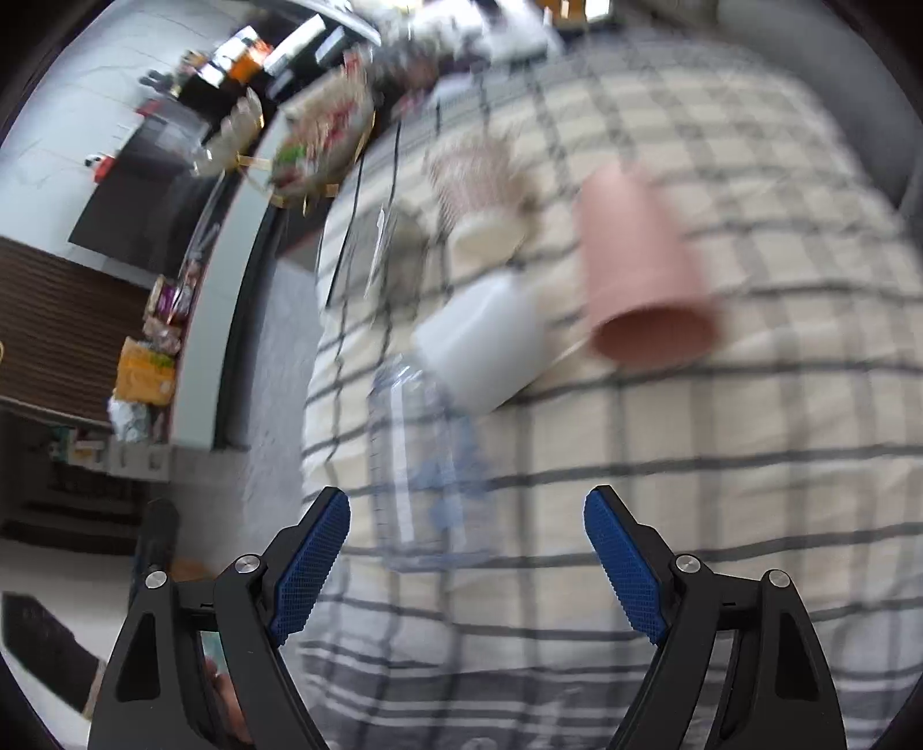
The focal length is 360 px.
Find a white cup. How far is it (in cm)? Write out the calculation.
Location: (484, 345)
Edge pixels: (439, 383), (538, 301)
Size in the image = sqrt((538 - 439)^2 + (383 - 301)^2) = 129 px
Actual size ≈ 6.7 cm
Depth = focal length * actual size / size in the image = 360 * 6.7 / 129 = 18.7 cm
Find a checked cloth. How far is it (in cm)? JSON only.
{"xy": [721, 461], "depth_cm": 15.8}
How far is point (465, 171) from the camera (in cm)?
21.3
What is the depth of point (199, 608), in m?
0.05
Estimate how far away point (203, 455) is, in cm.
169.7
